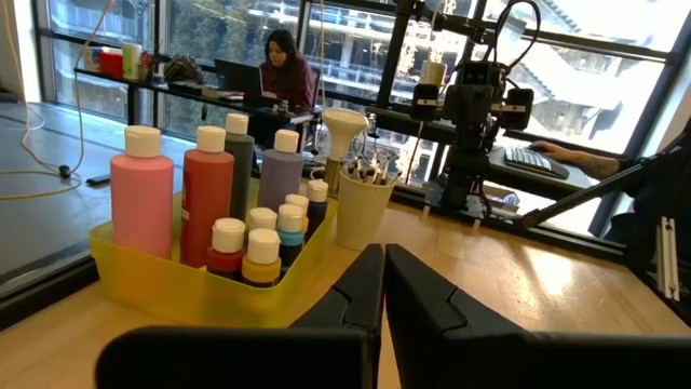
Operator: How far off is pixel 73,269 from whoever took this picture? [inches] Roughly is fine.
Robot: 13 in
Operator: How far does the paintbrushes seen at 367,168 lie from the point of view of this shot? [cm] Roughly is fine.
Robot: 49 cm
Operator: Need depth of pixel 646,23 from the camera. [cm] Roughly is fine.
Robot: 276 cm
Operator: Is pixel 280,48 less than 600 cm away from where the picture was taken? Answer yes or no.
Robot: Yes
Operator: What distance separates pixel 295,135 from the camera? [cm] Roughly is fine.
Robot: 42 cm
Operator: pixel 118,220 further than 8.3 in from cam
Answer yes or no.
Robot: Yes
